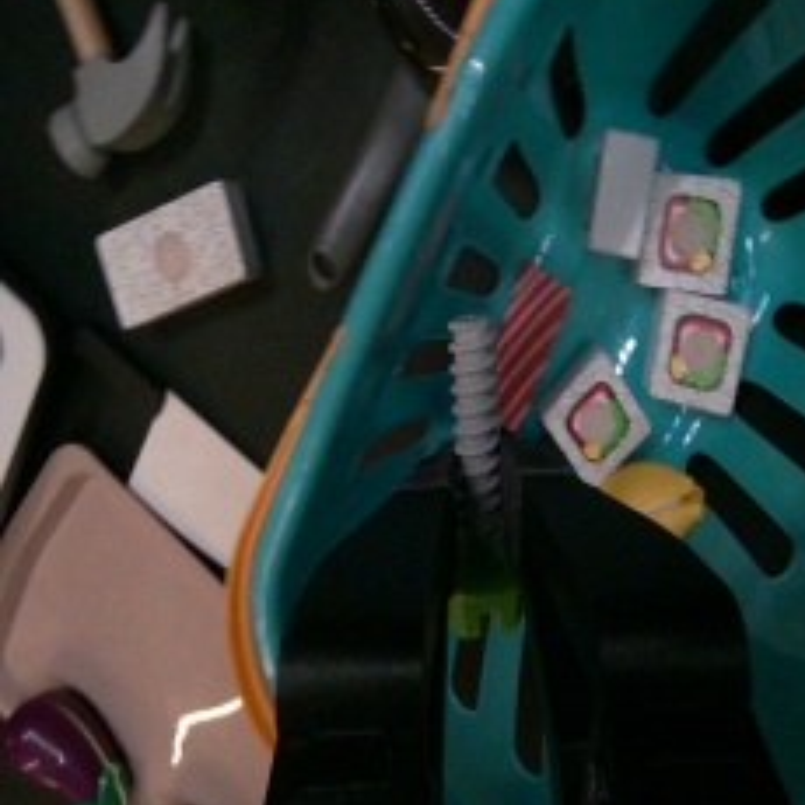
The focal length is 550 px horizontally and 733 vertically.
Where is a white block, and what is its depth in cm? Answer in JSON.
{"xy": [201, 246], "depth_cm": 25.7}
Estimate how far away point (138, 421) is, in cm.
29.8
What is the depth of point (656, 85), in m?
0.227
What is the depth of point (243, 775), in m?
0.329
